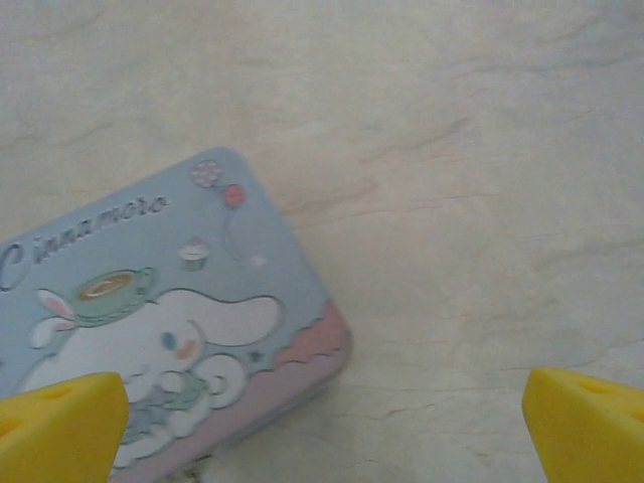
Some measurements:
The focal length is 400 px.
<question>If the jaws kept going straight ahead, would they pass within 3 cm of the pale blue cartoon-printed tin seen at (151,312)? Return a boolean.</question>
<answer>false</answer>
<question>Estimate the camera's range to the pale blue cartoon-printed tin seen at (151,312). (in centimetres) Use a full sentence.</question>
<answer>In camera coordinates, the pale blue cartoon-printed tin seen at (151,312) has a depth of 16.8 cm.</answer>
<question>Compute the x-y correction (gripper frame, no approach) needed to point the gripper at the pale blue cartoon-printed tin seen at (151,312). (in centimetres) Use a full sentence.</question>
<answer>The in-plane displacement from the gripper axis to the pale blue cartoon-printed tin seen at (151,312) amounts to 7.3 cm to the left and 2.9 cm down.</answer>
